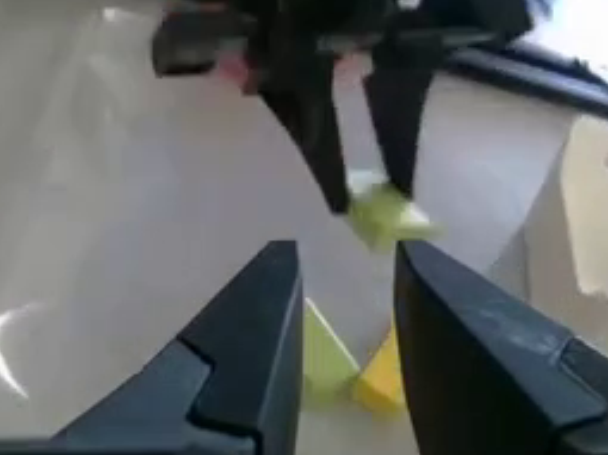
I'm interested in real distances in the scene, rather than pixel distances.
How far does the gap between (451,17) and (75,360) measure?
23.5 centimetres

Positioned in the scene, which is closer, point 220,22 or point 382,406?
point 220,22

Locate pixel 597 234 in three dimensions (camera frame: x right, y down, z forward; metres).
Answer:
(0.195, 0.004, 0.520)

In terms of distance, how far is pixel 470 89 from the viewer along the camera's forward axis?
65.9cm

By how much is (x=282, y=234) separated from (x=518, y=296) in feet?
0.487

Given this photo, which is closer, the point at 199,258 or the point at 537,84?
the point at 199,258

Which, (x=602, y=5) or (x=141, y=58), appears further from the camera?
(x=602, y=5)

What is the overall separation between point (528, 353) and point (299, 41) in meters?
0.264

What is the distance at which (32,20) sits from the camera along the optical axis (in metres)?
0.528

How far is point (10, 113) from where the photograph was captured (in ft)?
1.477

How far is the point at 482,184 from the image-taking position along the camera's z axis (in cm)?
55.4

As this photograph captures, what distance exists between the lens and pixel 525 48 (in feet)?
2.343

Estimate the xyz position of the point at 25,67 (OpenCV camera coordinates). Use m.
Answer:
(-0.179, -0.103, 0.488)

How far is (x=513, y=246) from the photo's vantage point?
1.677ft

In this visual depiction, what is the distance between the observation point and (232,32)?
0.319 meters

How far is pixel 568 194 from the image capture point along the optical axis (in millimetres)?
470

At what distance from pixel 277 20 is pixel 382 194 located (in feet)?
0.296

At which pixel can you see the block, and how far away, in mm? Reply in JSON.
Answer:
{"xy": [389, 217], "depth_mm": 333}
